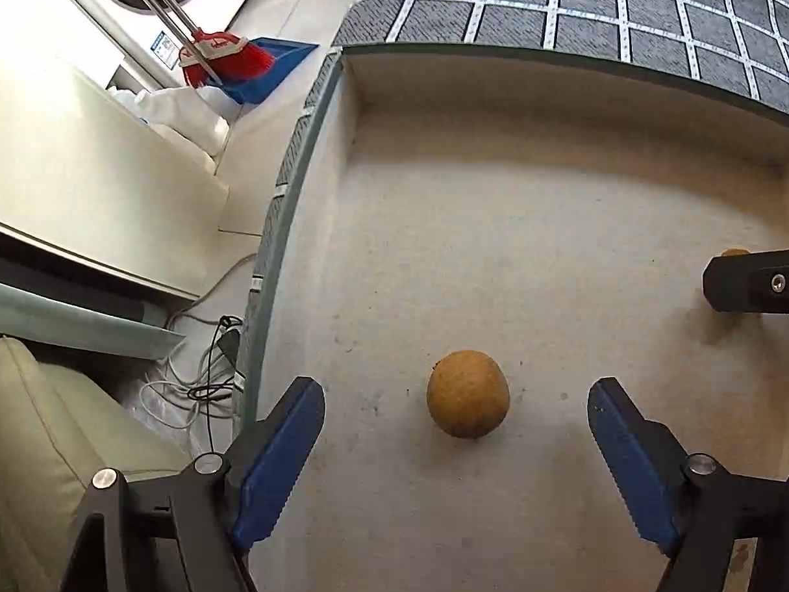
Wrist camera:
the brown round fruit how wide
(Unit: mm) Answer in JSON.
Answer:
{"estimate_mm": 25}
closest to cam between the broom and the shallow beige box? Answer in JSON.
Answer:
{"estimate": "shallow beige box"}
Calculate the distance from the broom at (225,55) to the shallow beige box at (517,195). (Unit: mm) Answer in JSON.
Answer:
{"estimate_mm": 888}
